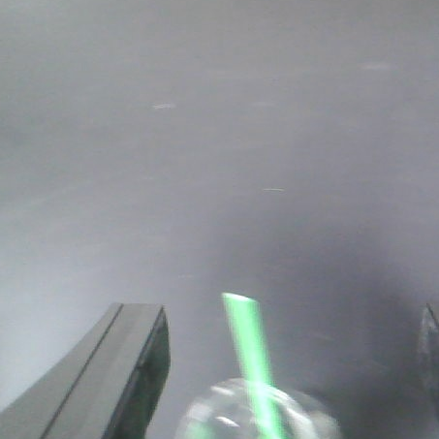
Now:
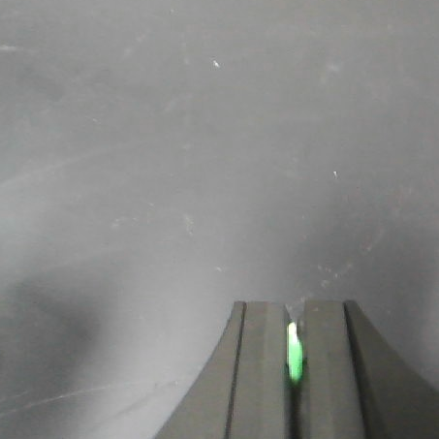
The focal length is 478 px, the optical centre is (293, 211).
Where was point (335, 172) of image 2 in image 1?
[275, 188]
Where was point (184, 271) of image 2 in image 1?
[154, 284]
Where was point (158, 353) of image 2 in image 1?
hidden
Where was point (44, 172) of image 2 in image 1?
[19, 211]
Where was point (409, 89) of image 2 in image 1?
[329, 115]
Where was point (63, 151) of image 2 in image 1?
[35, 191]
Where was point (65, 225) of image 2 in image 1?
[44, 256]
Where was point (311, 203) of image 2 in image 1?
[257, 216]
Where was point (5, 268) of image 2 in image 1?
out of view
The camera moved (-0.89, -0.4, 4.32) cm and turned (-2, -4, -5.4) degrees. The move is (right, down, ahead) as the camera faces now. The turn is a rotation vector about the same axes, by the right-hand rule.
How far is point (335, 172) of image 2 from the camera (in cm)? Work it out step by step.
Same point in image 1: (275, 188)
Lens distortion: small
With the camera's turn undone = (275, 188) rotated by (2, 4, 5.4) degrees = (311, 171)
Disparity in x = 311 - 335 = -24 px
Pixels from centre = 311 - 293 = 18 px
Depth = (focal length · move right - pixels from centre · move ahead) / disparity = (478 · (-0.89) - 18 · 4.32) / (-24) = (-425.42 - 77.76) / (-24) = -503.18 / (-24) = 21.0 cm
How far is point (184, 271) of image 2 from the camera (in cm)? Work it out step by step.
Same point in image 1: (154, 284)
Lens distortion: small
With the camera's turn undone = (154, 284) rotated by (2, 4, 5.4) degrees = (185, 254)
Disparity in y = 254 - 271 = -17 px
Pixels from centre = 254 - 211 = 43 px
Depth = (focal length · move down - pixels from centre · move ahead) / disparity = (478 · (-0.4) - 43 · 4.32) / (-17) = (-191.2 - 185.76) / (-17) = -376.96 / (-17) = 22.2 cm
